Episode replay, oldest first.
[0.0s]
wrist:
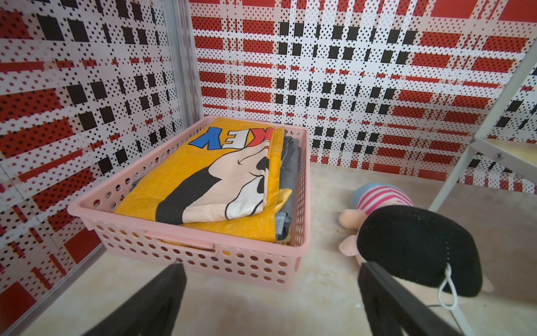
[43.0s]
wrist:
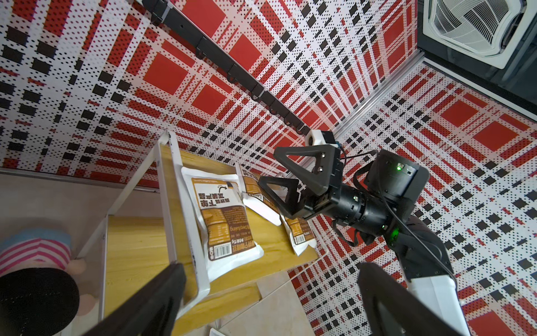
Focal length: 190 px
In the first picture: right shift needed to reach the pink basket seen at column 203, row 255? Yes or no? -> No
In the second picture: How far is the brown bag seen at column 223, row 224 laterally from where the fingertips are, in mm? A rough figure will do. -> Left 54 millimetres
